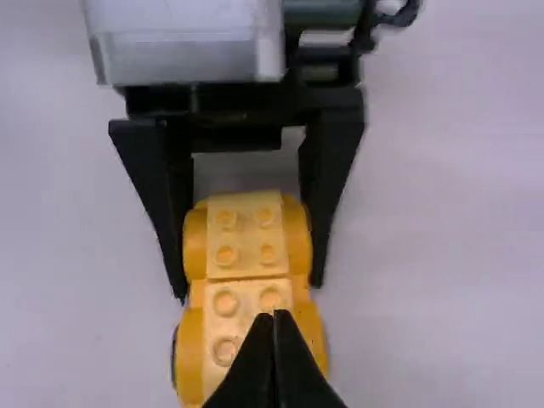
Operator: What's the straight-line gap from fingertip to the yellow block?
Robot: Around 5.1 cm
